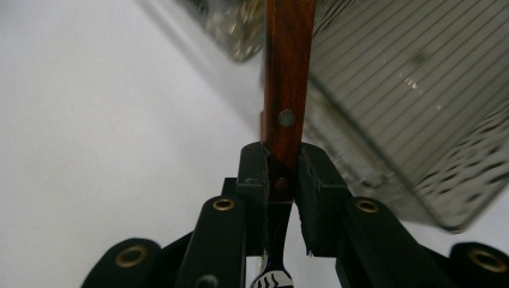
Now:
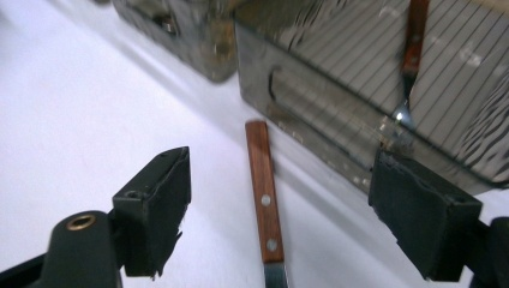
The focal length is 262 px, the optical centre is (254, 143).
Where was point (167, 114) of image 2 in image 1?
[186, 87]
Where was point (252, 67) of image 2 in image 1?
hidden
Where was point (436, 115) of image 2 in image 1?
[433, 125]
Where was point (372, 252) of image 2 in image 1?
hidden
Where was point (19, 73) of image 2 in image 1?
[35, 16]
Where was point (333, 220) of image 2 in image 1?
hidden
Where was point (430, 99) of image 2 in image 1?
[433, 107]
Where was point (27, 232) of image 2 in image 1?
[63, 181]
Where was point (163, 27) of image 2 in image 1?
out of view
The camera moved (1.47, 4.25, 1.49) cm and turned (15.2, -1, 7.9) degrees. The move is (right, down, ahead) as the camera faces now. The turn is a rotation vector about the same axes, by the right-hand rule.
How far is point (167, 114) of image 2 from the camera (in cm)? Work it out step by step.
Match in image 1: (186, 87)
Lens distortion: small
With the camera's turn undone = (186, 87) rotated by (-15.2, 1, -7.9) degrees = (190, 167)
Shift in y = 167 - 114 = 53 px
Pixels from centre = 167 - 143 = 24 px
Depth = (focal length × move down - pixels from centre × move ahead) / shift = (262 × 4.25 - 24 × 1.49) / 53 = (1113.5 - 35.76) / 53 = 1077.74 / 53 = 20.3 cm
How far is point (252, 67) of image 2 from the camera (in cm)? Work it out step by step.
Match in image 1: hidden, so can't triangulate
Depth by eye ≈ 16.2 cm
